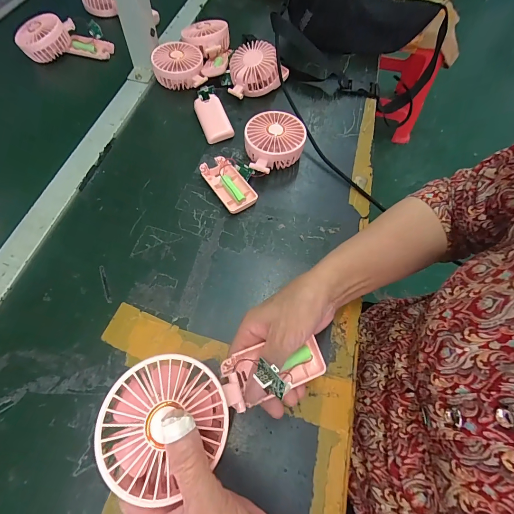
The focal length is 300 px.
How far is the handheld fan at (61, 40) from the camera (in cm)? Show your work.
Edges: (19, 48), (112, 43)
Real size ≈ 17.4 cm
Size in pixels = √((112 − 19)² + (48 − 43)²) = 93 px
Depth = focal length × real size ÷ size in pixels = 300 × 17.4 ÷ 93 = 56.1 cm
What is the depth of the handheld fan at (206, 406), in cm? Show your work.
Edges: (125, 502), (312, 336)
Real size ≈ 19.8 cm
Size in pixels = √((312 − 125)² + (502 − 336)²) = 250 px
Depth = focal length × real size ÷ size in pixels = 300 × 19.8 ÷ 250 = 23.8 cm
